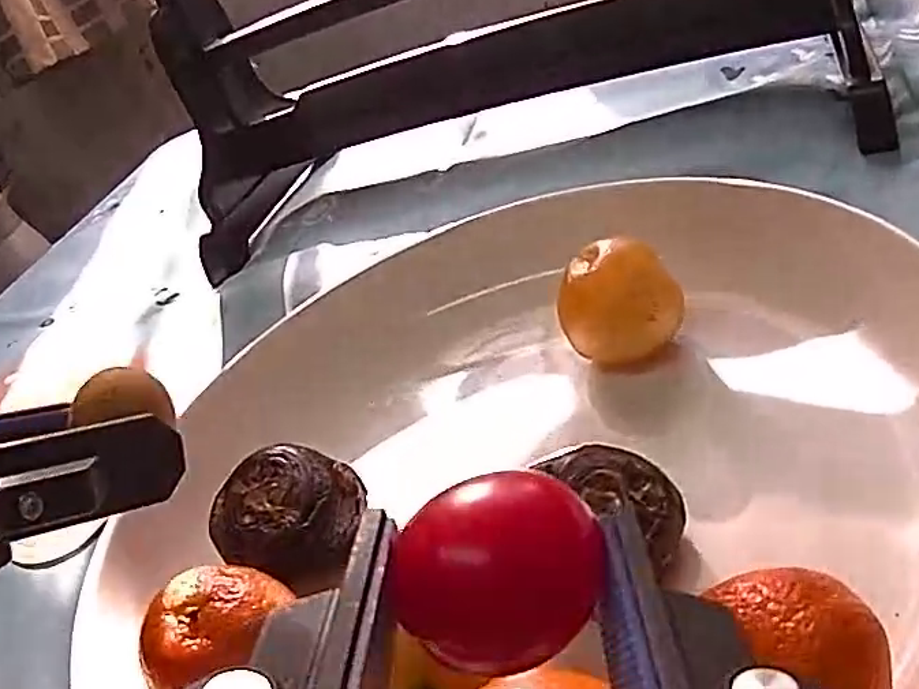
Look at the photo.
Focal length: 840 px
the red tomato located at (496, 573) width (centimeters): 3.0
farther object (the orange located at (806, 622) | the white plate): white plate
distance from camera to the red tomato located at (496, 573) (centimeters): 10.5
